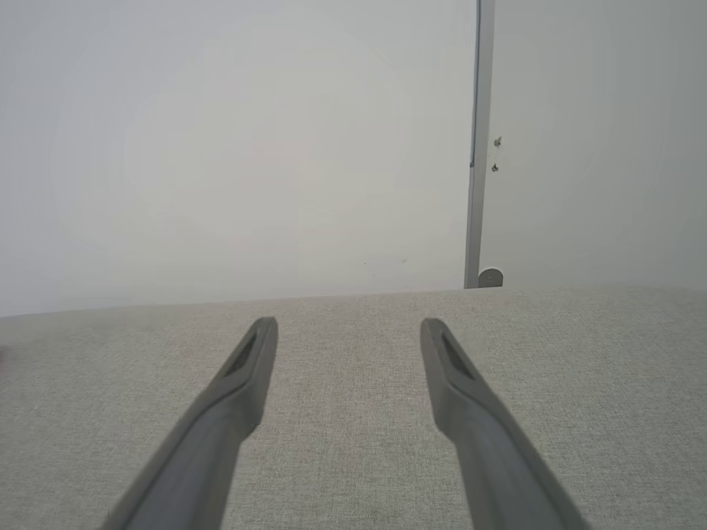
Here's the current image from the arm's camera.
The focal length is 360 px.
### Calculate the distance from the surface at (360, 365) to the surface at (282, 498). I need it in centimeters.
11.9 cm.

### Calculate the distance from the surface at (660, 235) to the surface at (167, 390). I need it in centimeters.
76.2 cm.

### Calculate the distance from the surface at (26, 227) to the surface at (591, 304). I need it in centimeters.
83.8 cm.

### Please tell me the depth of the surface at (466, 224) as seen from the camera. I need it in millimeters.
572 mm.

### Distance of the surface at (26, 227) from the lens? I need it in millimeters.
594 mm.

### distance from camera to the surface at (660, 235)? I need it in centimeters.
61.6 cm.

